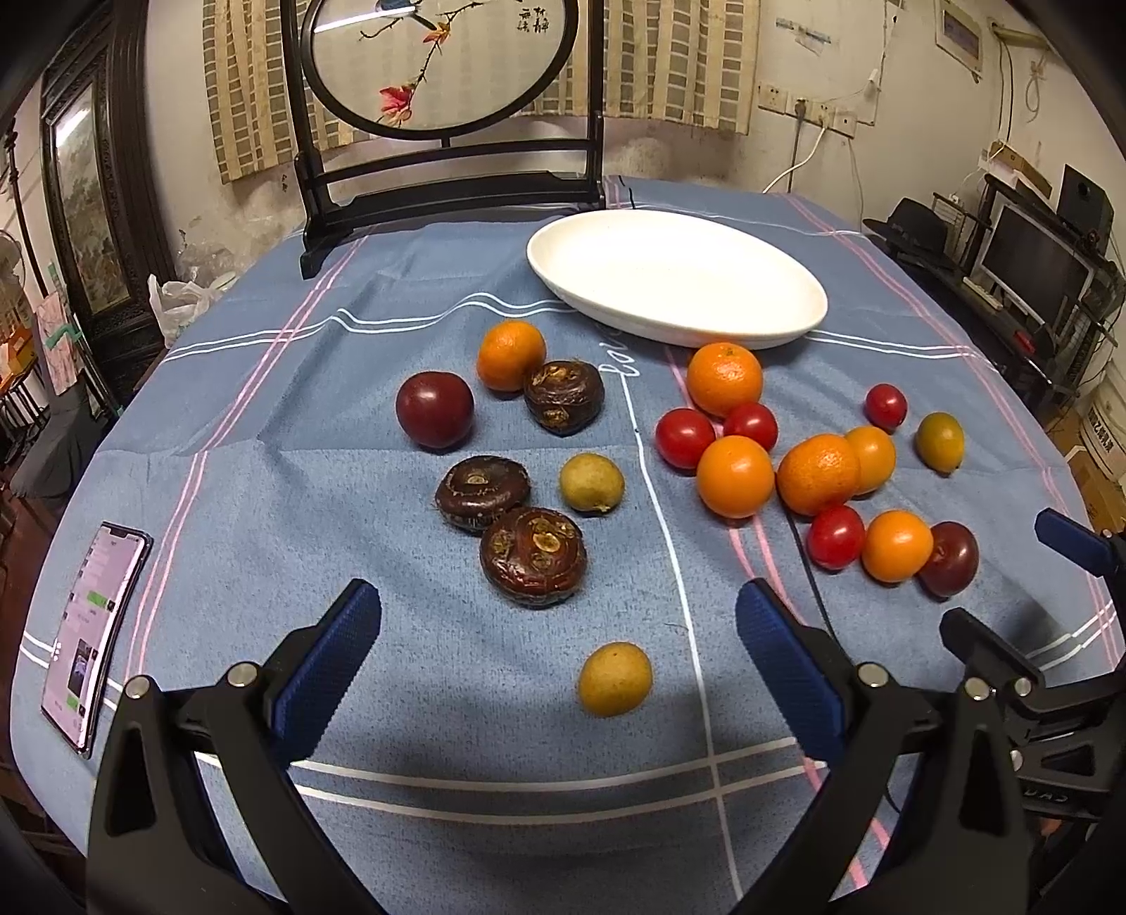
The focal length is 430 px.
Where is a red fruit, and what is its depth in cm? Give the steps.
Location: (435, 402)
Edges: (395, 410), (473, 410)
Apparent size = 473 - 395 = 78 px
Physical size ≈ 4.0 cm
Depth = focal length × physical size / apparent size = 430 × 4.0 / 78 = 22.1 cm
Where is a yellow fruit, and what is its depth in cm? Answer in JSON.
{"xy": [616, 678], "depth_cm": 13.0}
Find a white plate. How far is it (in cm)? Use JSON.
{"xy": [670, 277], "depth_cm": 35.0}
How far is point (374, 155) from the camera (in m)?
0.851
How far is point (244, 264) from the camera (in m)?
1.025
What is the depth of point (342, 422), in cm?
23.6
